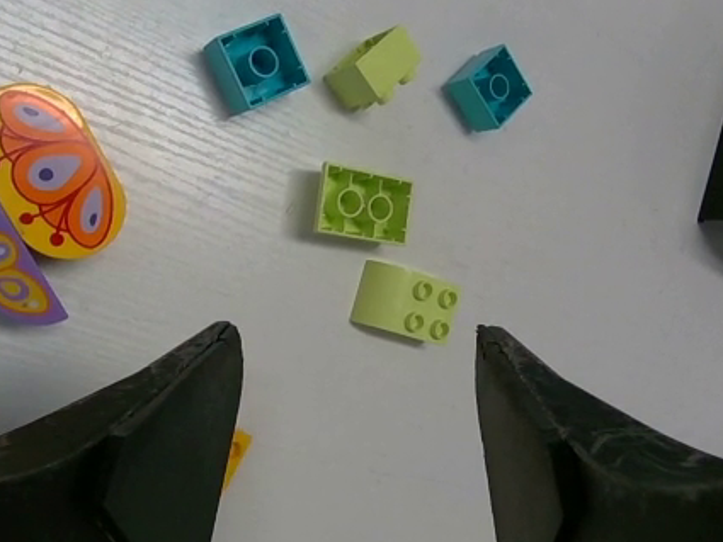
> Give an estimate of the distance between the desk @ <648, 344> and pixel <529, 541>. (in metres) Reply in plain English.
A string stretched from the desk @ <648, 344> to pixel <529, 541> would measure 0.396 metres.
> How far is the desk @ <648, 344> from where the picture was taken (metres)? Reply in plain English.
Judging by eye, the desk @ <648, 344> is 0.449 metres from the camera.
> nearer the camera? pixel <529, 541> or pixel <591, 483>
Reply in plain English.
Between pixel <529, 541> and pixel <591, 483>, the lens is nearest to pixel <591, 483>.
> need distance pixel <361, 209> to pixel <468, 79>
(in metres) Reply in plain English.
A string stretched from pixel <361, 209> to pixel <468, 79> would measure 0.091 metres.
